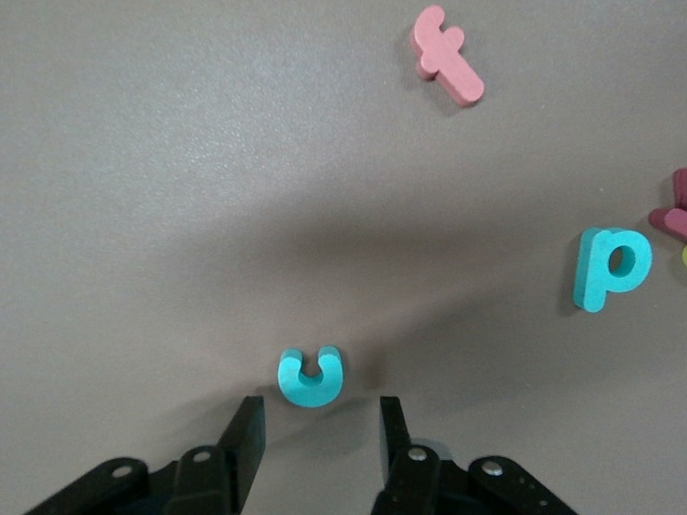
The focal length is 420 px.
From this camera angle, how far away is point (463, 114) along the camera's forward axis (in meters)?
0.15

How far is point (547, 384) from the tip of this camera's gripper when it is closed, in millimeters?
93

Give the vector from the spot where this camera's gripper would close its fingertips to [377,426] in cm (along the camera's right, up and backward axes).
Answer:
(2.3, -0.4, -0.2)

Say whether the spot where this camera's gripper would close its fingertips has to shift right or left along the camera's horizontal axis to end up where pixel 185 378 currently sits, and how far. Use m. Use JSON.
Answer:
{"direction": "left", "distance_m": 0.052}

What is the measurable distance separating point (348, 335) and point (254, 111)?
88mm

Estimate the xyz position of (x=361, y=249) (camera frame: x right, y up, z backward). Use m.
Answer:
(0.005, 0.005, -0.154)

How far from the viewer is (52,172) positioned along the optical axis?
0.14m

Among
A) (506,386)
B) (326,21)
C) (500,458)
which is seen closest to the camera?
(500,458)

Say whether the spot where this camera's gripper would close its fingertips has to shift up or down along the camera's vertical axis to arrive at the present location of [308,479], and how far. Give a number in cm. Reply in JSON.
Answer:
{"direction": "down", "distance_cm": 2.6}

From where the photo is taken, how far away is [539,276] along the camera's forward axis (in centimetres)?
15.9

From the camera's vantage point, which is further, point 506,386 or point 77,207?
point 506,386

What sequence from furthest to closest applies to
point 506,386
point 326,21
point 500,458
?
point 506,386, point 326,21, point 500,458

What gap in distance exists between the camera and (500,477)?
103mm

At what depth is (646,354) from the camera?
0.549ft

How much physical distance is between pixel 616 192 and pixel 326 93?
4.47 inches

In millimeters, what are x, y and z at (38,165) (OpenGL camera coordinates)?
(-107, 33, -142)

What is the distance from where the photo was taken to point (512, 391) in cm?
16.7

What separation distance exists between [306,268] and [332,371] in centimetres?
4.0

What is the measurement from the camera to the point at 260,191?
0.15m

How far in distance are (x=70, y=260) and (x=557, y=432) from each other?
0.20 m

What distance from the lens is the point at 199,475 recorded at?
106mm

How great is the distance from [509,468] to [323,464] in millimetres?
85

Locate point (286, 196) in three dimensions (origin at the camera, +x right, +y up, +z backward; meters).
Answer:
(-0.022, 0.023, -0.149)

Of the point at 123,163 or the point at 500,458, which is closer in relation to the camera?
the point at 500,458

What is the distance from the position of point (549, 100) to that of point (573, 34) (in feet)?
0.07

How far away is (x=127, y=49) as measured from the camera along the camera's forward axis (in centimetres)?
13.8

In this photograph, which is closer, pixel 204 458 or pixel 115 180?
pixel 204 458
